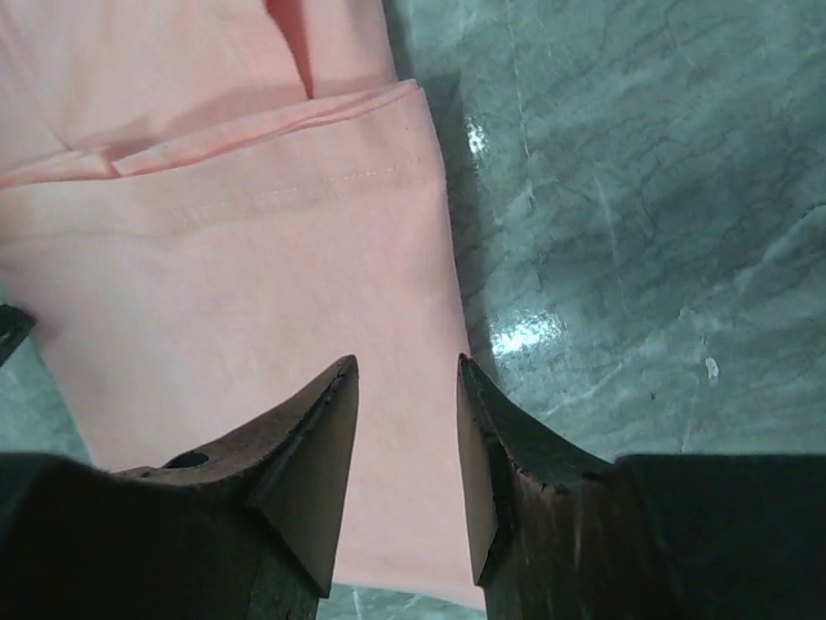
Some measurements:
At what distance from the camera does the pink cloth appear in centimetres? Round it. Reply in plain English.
I'd say 19cm.
